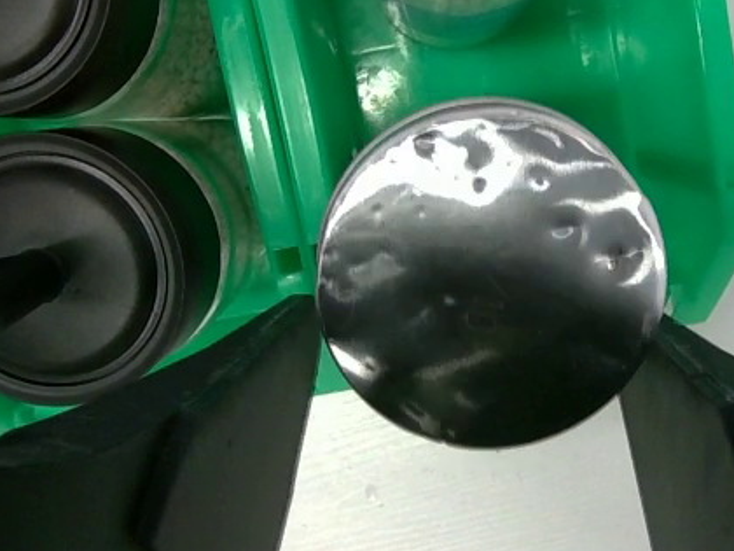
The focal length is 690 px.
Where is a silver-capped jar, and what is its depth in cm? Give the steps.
Pixel: (495, 272)
Edge pixels: (318, 273), (666, 273)
Span in the image = 666 − 318 = 348 px
Physical span ≈ 5.5 cm
Depth = focal length × physical span / span in the image = 690 × 5.5 / 348 = 10.9 cm
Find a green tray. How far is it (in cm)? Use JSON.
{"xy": [687, 62], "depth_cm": 18.6}
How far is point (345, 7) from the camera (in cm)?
24.5
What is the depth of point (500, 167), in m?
0.106
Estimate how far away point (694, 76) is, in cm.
18.3
